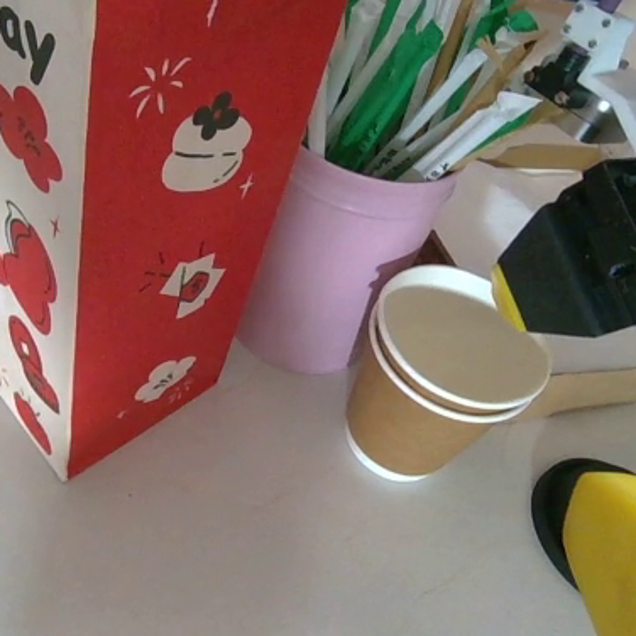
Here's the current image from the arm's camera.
Query: Turn the image a quarter turn counterclockwise. Which of the kraft paper cup at [450, 347] or the pink cup at [349, 229] would then be further left? Format: JSON
Result: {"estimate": "the pink cup"}
Query: Which sits closer to the frame's left border: the pink cup at [349, 229] or the kraft paper cup at [450, 347]? Format: JSON
Result: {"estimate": "the pink cup"}
Query: In image pixel coordinates, with x growing rightward, does the pink cup at [349, 229] have a larger x value than the kraft paper cup at [450, 347]? Format: JSON
Result: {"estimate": "no"}
Query: Would packing the outer cup at [406, 437] away shrink the tally of items left of the gripper in the camera's view? Format: JSON
Result: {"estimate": "no"}
